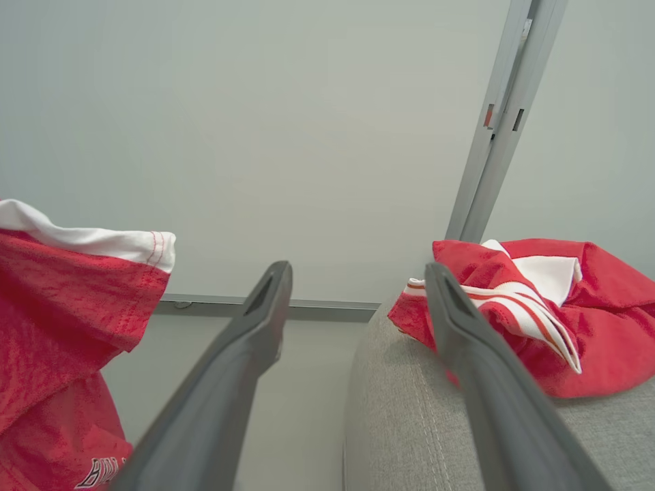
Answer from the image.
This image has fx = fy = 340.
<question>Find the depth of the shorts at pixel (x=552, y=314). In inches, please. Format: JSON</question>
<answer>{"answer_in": 8.1}</answer>
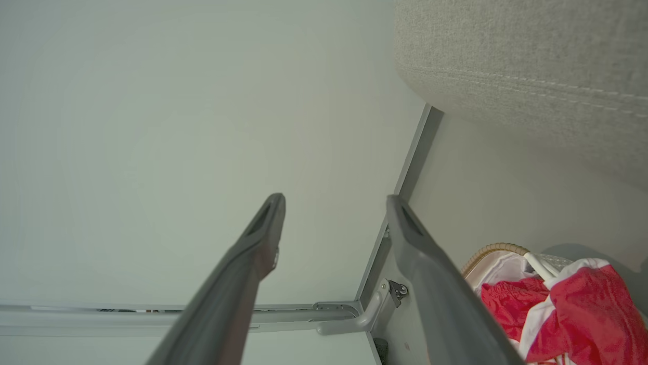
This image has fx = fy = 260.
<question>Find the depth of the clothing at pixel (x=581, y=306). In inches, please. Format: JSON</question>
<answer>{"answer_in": 9.3}</answer>
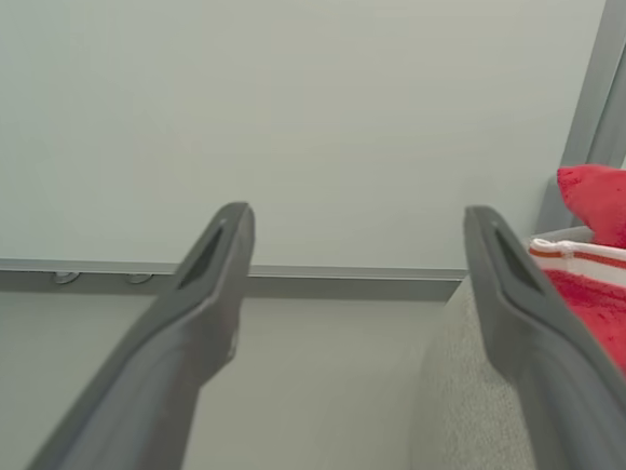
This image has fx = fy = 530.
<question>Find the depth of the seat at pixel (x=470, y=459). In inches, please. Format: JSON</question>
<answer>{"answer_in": 11.6}</answer>
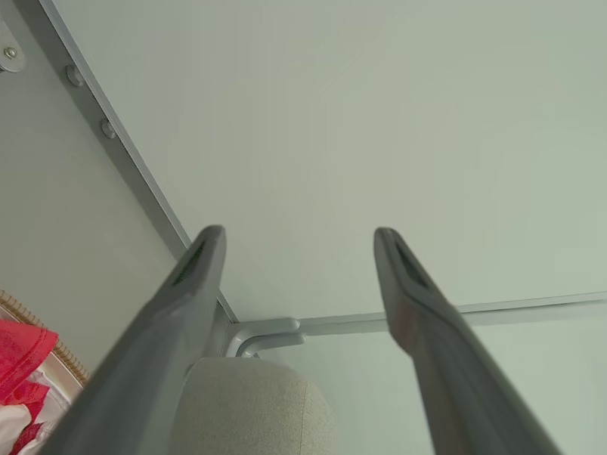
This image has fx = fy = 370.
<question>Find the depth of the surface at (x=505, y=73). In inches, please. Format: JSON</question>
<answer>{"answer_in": 22.1}</answer>
